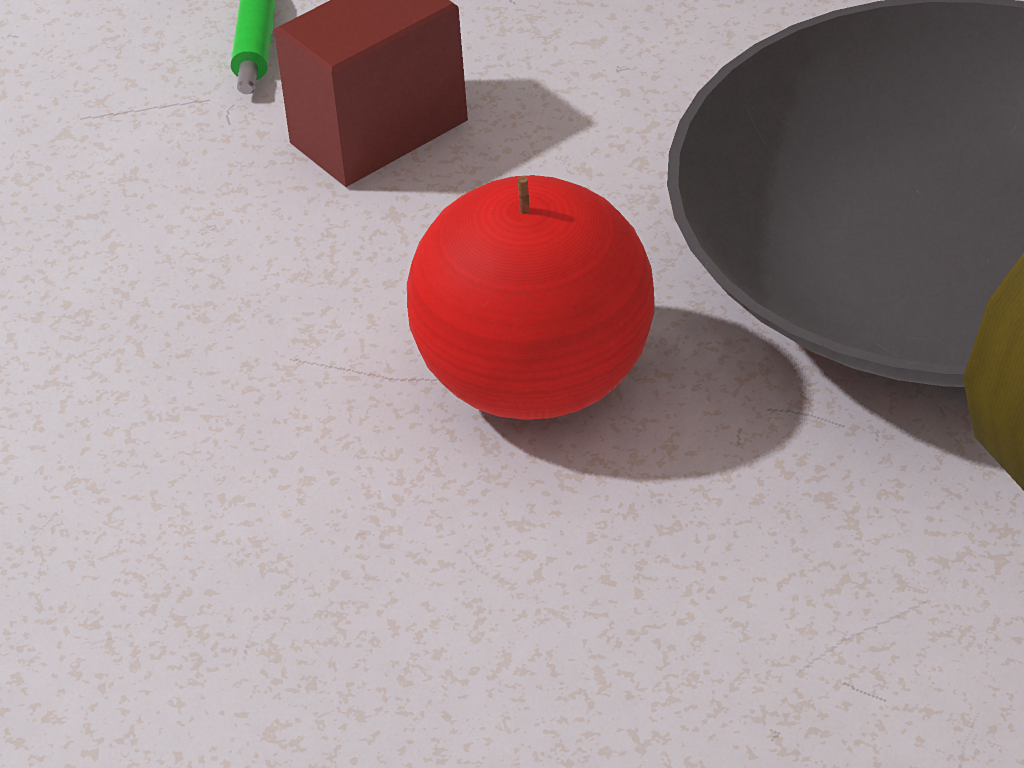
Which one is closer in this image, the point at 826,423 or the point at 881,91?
the point at 826,423

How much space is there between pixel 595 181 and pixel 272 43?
120mm

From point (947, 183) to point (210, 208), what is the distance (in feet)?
0.683

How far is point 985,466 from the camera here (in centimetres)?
69.8

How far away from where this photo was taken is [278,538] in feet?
2.275

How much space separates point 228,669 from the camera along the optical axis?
663 mm

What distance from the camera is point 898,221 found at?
0.761 metres

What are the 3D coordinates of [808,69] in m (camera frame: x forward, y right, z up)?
(0.781, 0.084, 0.089)

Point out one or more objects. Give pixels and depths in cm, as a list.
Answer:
- plug [252, 42]: 82.4 cm

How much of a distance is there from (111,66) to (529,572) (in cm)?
24.7

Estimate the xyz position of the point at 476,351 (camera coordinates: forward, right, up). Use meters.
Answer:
(0.684, -0.009, 0.008)

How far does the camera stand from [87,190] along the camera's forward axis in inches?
31.34

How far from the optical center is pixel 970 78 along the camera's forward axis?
78.6cm

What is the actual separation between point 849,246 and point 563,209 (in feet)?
0.336

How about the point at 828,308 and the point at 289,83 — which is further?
the point at 289,83

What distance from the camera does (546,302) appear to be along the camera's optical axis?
0.678 metres

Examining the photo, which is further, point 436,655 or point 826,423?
point 826,423

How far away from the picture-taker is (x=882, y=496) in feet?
2.272
